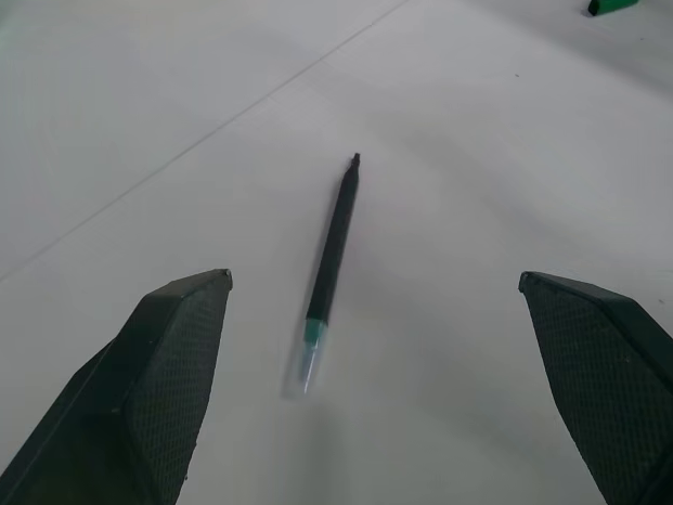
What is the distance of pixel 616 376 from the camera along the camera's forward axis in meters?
0.07

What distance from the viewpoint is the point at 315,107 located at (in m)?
0.27

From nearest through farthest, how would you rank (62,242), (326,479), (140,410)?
(140,410) → (326,479) → (62,242)

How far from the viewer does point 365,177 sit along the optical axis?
23.2 centimetres

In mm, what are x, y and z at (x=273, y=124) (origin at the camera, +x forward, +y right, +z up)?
(263, -39, 79)

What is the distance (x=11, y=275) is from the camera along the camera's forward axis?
227 mm

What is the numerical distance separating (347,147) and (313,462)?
164mm

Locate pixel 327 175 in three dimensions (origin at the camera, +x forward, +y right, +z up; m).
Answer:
(0.236, -0.005, 0.043)

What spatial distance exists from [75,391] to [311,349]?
130mm

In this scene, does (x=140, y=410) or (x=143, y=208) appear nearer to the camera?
(x=140, y=410)

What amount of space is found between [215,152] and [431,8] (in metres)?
0.19

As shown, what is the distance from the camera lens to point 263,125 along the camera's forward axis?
26.4 cm

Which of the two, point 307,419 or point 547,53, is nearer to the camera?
point 307,419

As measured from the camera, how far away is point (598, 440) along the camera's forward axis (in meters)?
0.07

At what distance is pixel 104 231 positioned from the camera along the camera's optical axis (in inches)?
9.24

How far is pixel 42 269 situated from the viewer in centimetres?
22.6

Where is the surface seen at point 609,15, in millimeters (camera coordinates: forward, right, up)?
(283, 183, 159)

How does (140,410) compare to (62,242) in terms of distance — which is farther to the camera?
(62,242)

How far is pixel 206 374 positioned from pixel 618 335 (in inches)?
2.91

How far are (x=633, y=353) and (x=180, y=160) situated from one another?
246 mm

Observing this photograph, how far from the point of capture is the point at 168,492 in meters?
0.07

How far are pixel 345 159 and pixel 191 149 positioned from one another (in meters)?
0.10

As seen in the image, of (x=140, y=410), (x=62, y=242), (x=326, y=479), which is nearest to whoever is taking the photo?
(x=140, y=410)
